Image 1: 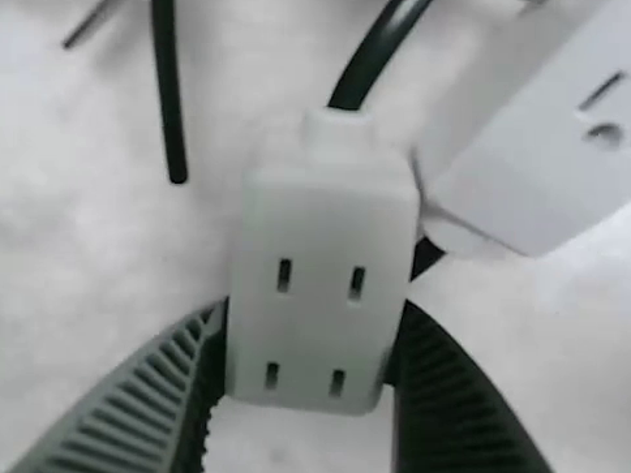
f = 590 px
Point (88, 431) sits 9 cm from the camera.
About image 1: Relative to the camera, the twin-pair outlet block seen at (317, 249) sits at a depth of 9 cm.
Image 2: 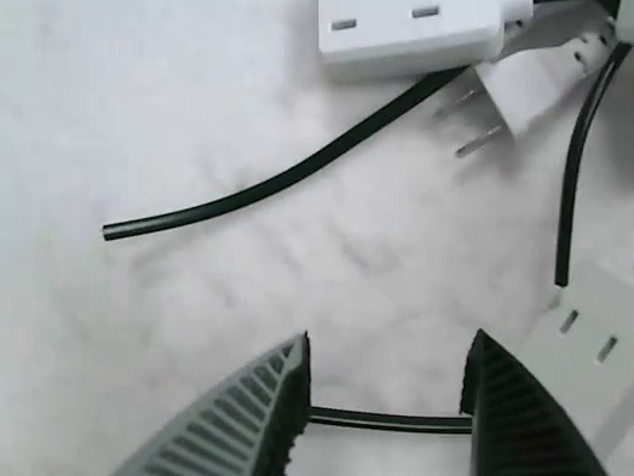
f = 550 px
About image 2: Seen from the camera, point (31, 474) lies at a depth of 21 cm.
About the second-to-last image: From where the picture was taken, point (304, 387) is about 11 cm away.
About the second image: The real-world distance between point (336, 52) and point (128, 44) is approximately 8 cm.
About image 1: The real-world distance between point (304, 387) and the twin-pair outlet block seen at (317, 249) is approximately 3 cm.
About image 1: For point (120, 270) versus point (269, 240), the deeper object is point (120, 270).
